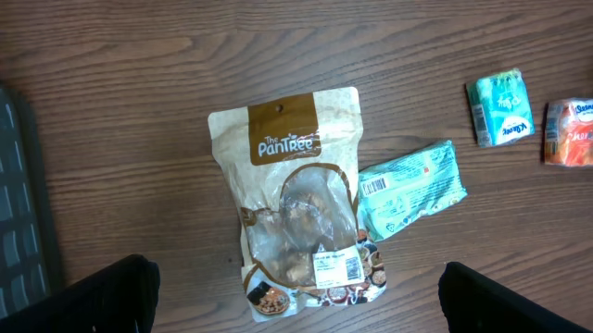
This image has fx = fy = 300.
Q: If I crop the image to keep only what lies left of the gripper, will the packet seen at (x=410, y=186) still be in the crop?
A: no
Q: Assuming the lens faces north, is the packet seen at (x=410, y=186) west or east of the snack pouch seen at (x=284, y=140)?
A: east
